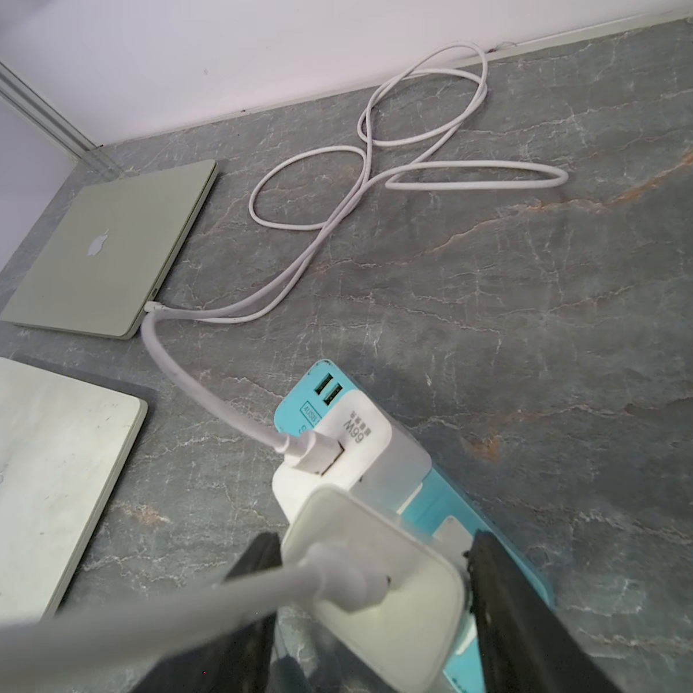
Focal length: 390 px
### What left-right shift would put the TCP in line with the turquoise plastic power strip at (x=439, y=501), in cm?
3.0 right

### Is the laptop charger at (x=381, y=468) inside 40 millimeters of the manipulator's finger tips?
No

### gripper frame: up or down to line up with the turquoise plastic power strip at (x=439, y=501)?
down

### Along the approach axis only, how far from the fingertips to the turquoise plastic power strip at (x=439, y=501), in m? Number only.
0.061

